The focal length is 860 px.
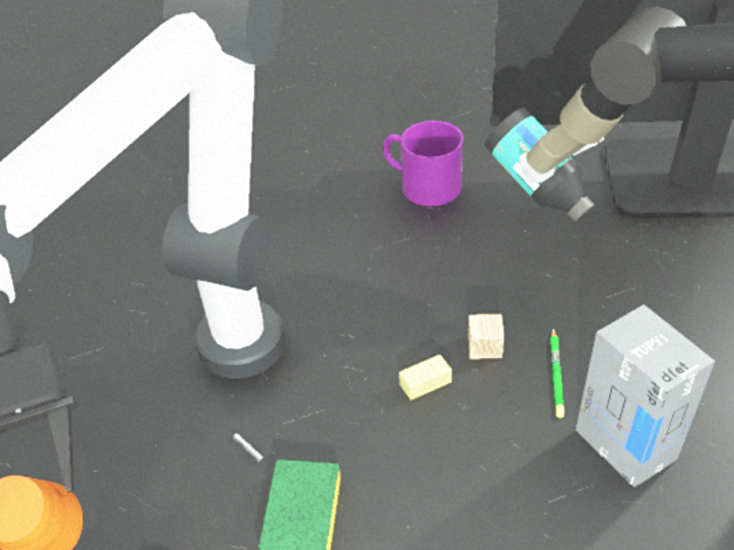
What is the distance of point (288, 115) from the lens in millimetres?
1483

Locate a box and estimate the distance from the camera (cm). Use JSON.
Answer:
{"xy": [641, 394], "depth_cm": 86.1}

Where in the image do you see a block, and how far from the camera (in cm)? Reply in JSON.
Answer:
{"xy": [425, 377], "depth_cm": 103.6}

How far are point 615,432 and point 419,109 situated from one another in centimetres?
72.3

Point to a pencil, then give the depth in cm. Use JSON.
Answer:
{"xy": [557, 375], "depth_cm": 105.1}

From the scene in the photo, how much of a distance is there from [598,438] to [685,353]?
16.1 cm

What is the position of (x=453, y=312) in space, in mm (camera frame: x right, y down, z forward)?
(113, 49, 1143)

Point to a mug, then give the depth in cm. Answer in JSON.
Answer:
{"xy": [428, 172], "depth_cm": 125.2}

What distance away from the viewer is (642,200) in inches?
49.61

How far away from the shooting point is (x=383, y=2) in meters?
1.734

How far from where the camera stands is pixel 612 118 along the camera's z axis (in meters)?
0.946

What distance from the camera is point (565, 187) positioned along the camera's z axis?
1.036 metres

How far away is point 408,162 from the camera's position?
126.1cm

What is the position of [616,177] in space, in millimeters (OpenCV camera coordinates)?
(364, -141, 1300)

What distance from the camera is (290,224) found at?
1.286m

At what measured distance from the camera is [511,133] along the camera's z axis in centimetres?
104.7
